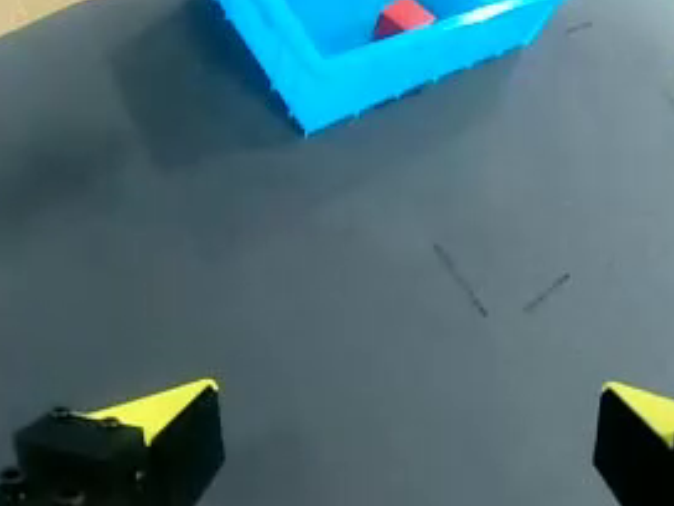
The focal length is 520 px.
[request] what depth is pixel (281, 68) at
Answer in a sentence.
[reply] In this image, the depth of pixel (281, 68) is roughly 0.300 metres.
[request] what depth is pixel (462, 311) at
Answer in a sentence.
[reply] In this image, the depth of pixel (462, 311) is roughly 0.293 metres.
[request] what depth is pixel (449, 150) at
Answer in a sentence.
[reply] In this image, the depth of pixel (449, 150) is roughly 0.332 metres.
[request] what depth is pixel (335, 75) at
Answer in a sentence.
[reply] In this image, the depth of pixel (335, 75) is roughly 0.261 metres.
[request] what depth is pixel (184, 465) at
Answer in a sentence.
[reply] In this image, the depth of pixel (184, 465) is roughly 0.093 metres.
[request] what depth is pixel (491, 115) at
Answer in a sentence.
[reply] In this image, the depth of pixel (491, 115) is roughly 0.350 metres.
